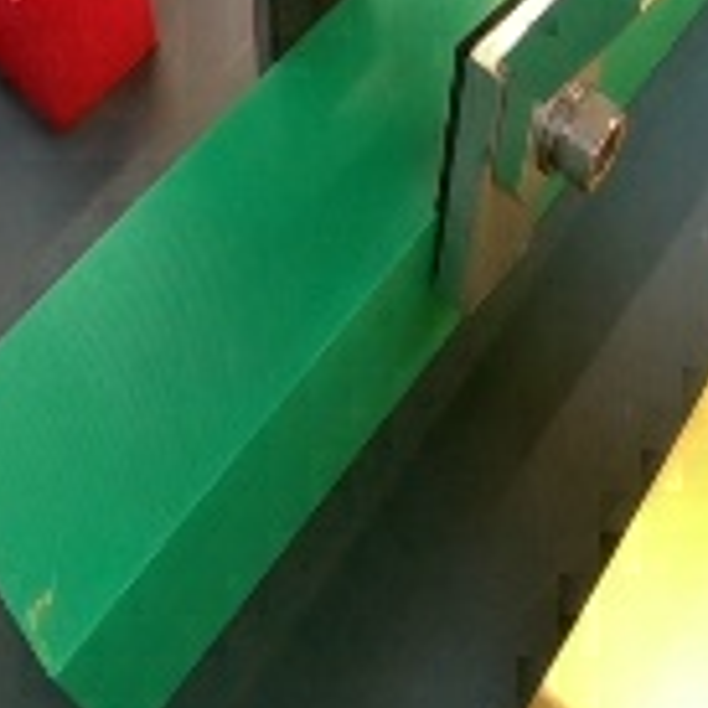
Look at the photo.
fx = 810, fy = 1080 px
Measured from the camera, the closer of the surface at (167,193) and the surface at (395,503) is the surface at (167,193).
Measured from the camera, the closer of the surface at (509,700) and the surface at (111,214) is the surface at (509,700).
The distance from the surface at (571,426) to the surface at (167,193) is 81 mm.
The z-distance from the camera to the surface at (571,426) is 154 mm.
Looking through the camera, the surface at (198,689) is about 136 mm away.
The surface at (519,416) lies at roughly 155 mm from the camera.
